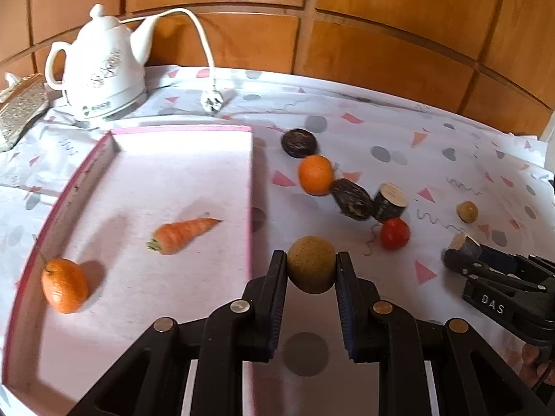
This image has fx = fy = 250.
1. To place the carrot at the dark oval fruit at (298, 143), which direction across the image would it travel, left or right?
Right
2. From the camera's view, to reach the red tomato at (394, 234), which way must the dark oval fruit at (298, 143) travel horizontally?
Right
3. In the image, is the carrot down or up with respect to the dark oval fruit at (298, 143)?
Down
4. Which way in the image, up or down, should the robot move the dark oval fruit at (298, 143) to put it at the red tomato at (394, 234)?
Down
5. With the orange at (314, 171) as the reference, is the carrot to its left or right in the image?
Left
6. Is the width of the orange at (314, 171) small enough for fingers that open to 1.8 cm?
No
7. versus the orange at (314, 171), is the carrot farther or closer in camera depth?
Closer
